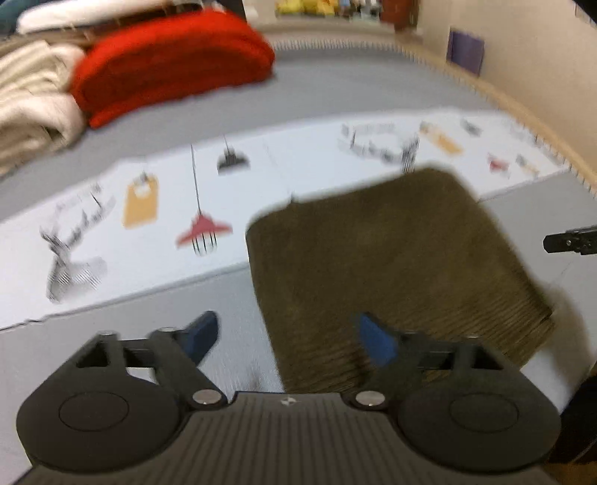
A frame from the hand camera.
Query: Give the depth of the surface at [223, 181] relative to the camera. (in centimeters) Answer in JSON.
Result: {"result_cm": 51.1}
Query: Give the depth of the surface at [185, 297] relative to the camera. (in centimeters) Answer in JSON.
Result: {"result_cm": 36.1}
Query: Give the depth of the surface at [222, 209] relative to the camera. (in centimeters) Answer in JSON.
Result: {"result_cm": 46.5}
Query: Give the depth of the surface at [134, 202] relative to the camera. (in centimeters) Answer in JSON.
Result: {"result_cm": 47.7}
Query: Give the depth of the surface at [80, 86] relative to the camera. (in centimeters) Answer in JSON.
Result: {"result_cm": 51.7}
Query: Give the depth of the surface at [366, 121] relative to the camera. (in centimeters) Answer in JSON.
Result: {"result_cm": 67.2}
